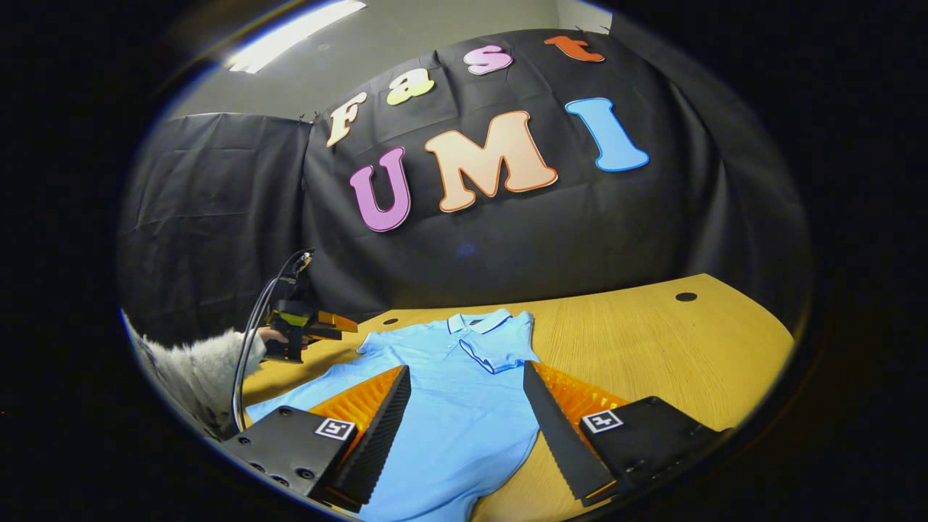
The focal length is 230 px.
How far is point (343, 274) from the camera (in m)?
0.929
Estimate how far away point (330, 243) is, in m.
0.925
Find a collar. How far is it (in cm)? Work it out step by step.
Pixel: (459, 320)
Edges: (447, 326), (505, 319)
Span in the image = √((505 - 447)² + (326 - 319)²) = 58 px
Real span ≈ 14.8 cm
Depth = focal length × real span / span in the image = 230 × 14.8 / 58 = 58.7 cm
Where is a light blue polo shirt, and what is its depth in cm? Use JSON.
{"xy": [468, 428], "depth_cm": 21.1}
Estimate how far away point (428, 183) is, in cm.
70.9
